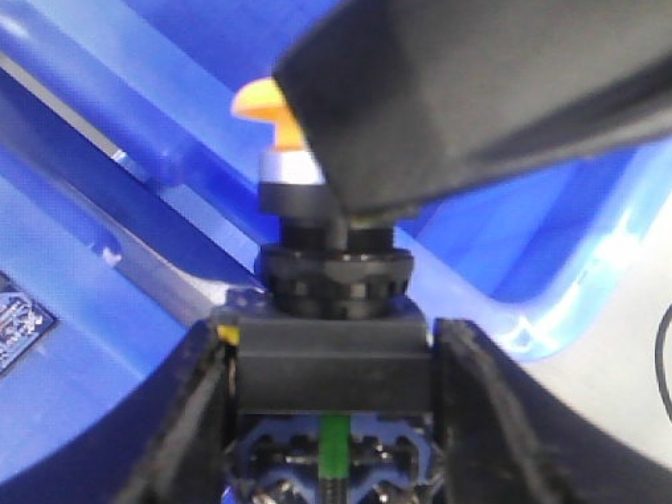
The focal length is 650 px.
Depth of the yellow-capped push button at (327, 368) from the viewer? -> 4.0 inches
Given the surface at (60, 234) and the surface at (341, 66), return the one farther from the camera. -> The surface at (60, 234)
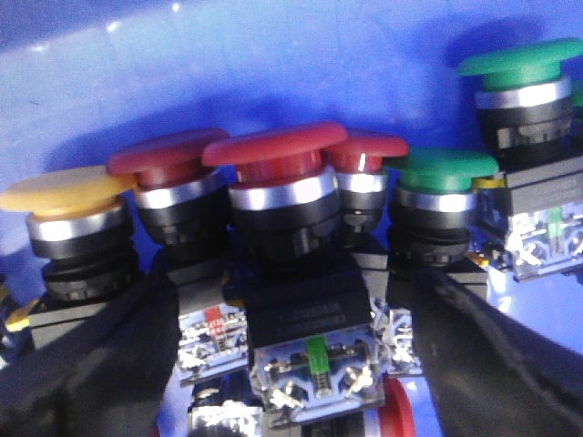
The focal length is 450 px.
Depth of the red button at (272, 177) from the viewer? -> 4.4 inches
